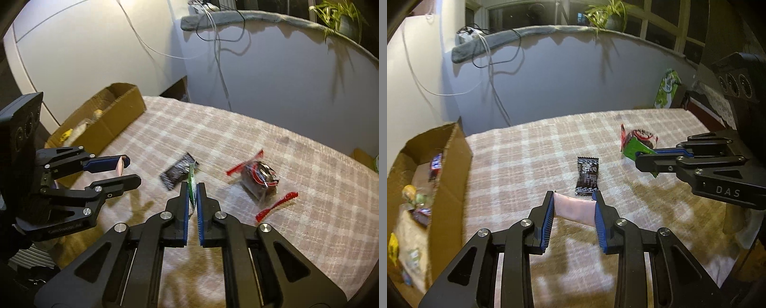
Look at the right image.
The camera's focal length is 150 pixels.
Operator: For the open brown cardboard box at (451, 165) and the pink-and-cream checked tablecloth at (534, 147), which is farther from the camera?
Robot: pink-and-cream checked tablecloth
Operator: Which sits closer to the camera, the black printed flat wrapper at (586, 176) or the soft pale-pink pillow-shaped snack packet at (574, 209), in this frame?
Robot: soft pale-pink pillow-shaped snack packet
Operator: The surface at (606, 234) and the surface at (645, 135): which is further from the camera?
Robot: surface at (645, 135)
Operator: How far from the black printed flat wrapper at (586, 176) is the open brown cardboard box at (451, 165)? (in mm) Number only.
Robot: 164
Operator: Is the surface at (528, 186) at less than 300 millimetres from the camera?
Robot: Yep.
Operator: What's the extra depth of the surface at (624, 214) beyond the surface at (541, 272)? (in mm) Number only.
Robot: 46
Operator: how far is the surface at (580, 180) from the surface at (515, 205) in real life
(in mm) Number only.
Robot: 81
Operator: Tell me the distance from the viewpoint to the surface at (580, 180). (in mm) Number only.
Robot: 170
